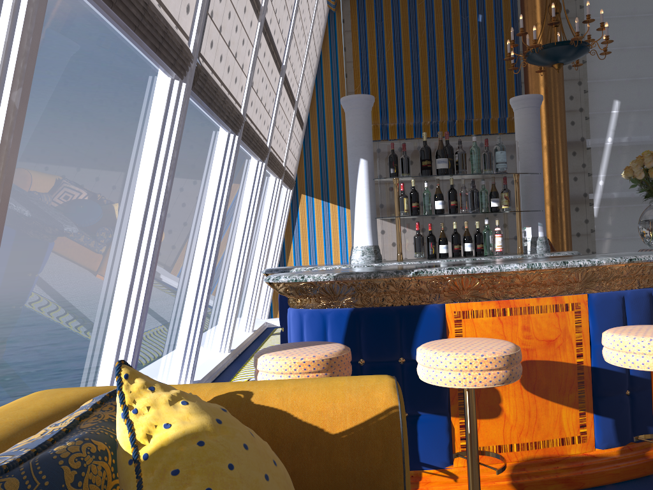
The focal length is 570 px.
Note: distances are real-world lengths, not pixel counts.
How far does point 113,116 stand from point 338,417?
23601 mm

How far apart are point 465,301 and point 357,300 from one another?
49cm

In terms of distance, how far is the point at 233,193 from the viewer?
2480 centimetres

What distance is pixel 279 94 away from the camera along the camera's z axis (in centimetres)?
621

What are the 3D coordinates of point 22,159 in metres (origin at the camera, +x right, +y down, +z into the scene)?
(-11.34, -3.26, 20.25)

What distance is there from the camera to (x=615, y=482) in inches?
105

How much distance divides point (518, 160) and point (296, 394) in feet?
10.4

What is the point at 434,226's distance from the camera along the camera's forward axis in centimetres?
394

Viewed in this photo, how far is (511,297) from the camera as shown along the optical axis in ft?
8.51

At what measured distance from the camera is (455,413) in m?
2.57

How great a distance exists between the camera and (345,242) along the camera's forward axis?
9201mm

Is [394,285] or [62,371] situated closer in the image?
[394,285]

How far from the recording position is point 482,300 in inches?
102

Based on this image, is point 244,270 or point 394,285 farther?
point 244,270

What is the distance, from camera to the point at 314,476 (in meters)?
1.28

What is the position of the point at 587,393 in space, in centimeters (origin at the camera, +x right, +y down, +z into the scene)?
(117, 67, 266)

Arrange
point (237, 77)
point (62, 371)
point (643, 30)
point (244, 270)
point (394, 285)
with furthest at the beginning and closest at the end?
1. point (62, 371)
2. point (643, 30)
3. point (244, 270)
4. point (237, 77)
5. point (394, 285)

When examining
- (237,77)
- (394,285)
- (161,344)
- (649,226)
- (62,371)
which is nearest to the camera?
(394,285)

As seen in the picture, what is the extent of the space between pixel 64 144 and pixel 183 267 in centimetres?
645

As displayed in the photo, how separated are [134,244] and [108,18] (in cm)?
125

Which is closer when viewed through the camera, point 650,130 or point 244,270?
point 244,270

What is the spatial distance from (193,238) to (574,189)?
57.6ft

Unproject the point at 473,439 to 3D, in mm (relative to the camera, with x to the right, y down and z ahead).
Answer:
(511, 715, 2141)
